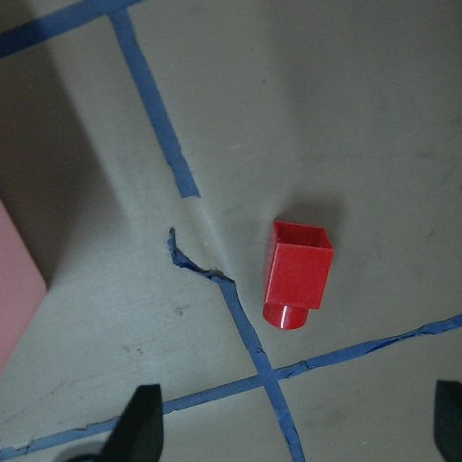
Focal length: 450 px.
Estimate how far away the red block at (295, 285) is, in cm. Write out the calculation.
True size ≈ 5.9 cm
Endpoints: (289, 329), (305, 225)
Size in the image = √((305 - 289)² + (329 - 225)²) = 105 px
Distance from the camera = focal length · true size / size in the image = 450 · 5.9 / 105 = 25.3 cm
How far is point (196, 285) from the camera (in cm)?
27.2
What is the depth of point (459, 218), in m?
0.261
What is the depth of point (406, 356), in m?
0.296
